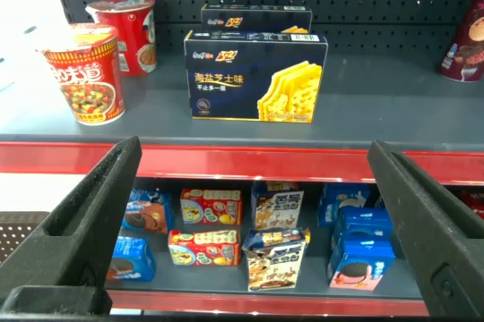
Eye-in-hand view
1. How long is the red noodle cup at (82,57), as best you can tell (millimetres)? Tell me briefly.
Judging from the image, the red noodle cup at (82,57) is about 116 millimetres long.
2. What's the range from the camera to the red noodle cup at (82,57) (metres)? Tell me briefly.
In this image, the depth of the red noodle cup at (82,57) is roughly 0.313 metres.
